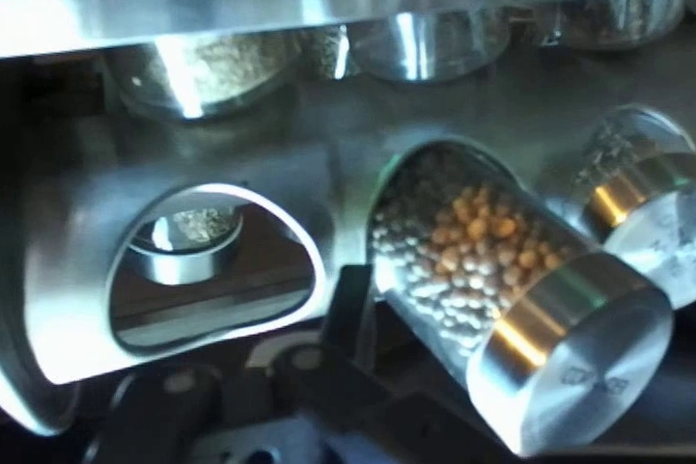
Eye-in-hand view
Prompt: From where this photo was taken, how far away is the jar at (536, 316)? No need to be exact. Spell it out.
Response: thirteen centimetres

Prompt: From where this photo was taken, how far away is the silver lid at (579, 345)? No need to be exact. Spell it out.
Response: thirteen centimetres

Prompt: Distance between the jar at (536, 316) and the silver lid at (579, 345) please
No need to be exact. Spell it out.
Response: one centimetre

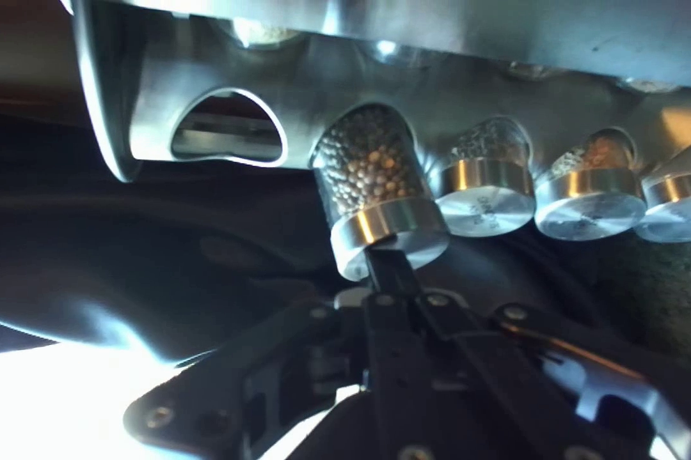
Prompt: From where this photo was taken, how far away is the silver lid at (590, 202)? No need to be exact. Spell it out.
Response: nineteen centimetres

Prompt: From where this photo was taken, how far away is the jar at (382, 213)? No need to be exact. Spell it out.
Response: sixteen centimetres

Prompt: Distance between the jar at (382, 213) and the silver lid at (590, 202) please
No need to be exact. Spell it out.
Response: ten centimetres

